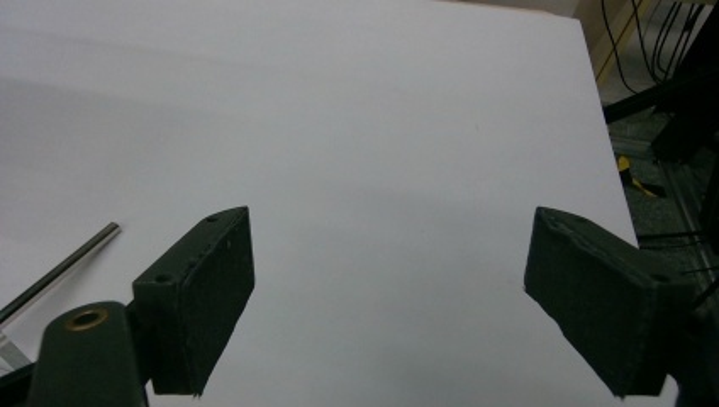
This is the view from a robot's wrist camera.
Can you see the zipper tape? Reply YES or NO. NO
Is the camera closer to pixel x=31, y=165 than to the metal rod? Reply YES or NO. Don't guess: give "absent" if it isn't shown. NO
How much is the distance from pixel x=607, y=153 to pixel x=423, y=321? 0.163 m or so.
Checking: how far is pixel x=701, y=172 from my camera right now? I'd estimate 1.194 m.
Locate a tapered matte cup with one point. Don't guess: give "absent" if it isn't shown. absent
